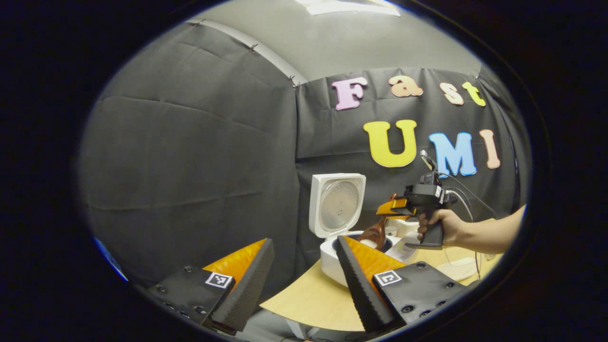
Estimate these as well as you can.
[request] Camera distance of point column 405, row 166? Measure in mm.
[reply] approx. 820 mm
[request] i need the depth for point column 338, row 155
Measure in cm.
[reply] approx. 103.9 cm
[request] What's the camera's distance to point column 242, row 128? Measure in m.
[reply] approx. 0.765 m
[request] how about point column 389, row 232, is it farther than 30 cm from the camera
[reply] yes
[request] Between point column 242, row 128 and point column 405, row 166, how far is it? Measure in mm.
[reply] approx. 1025 mm
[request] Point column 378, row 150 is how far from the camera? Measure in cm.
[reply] approx. 90.4 cm
